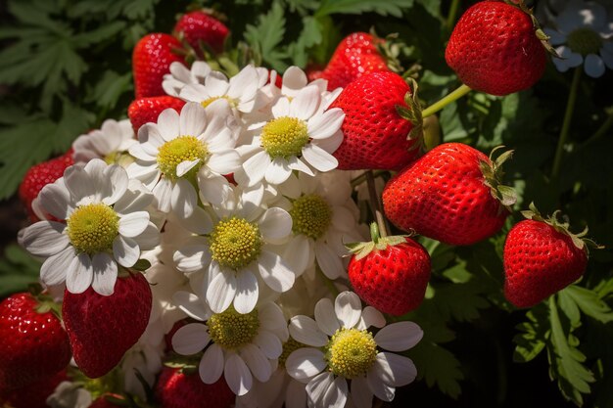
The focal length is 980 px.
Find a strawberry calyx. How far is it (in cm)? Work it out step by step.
Position in the image: (562, 227)
Opposite edges: (528, 206), (601, 249)
Span in pixels = √((601 - 528)² + (249 - 206)²) = 85 px
Physical span ≈ 2.5 cm
Depth = focal length · physical span / span in pixels = 980 · 2.5 / 85 = 28.8 cm
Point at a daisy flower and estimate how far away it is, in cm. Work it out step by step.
Position in the image: (91, 227)
Opposite edges: (51, 285), (126, 174)
Span in pixels = √((126 - 51)² + (285 - 174)²) = 134 px
Physical span ≈ 4.0 cm
Depth = focal length · physical span / span in pixels = 980 · 4.0 / 134 = 29.3 cm
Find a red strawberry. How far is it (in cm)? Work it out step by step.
Position in the image: (449, 195)
Opposite edges: (383, 200), (512, 192)
Span in pixels = √((512 - 383)² + (200 - 192)²) = 129 px
Physical span ≈ 3.8 cm
Depth = focal length · physical span / span in pixels = 980 · 3.8 / 129 = 28.9 cm
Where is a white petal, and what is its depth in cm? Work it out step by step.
Position in the image: (399, 336)
Opposite edges: (375, 340), (423, 332)
Span in pixels = √((423 - 375)² + (340 - 332)²) = 49 px
Physical span ≈ 1.5 cm
Depth = focal length · physical span / span in pixels = 980 · 1.5 / 49 = 30.0 cm
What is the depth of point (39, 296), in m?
0.33
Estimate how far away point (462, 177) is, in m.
0.29
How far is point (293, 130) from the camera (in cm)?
30.6
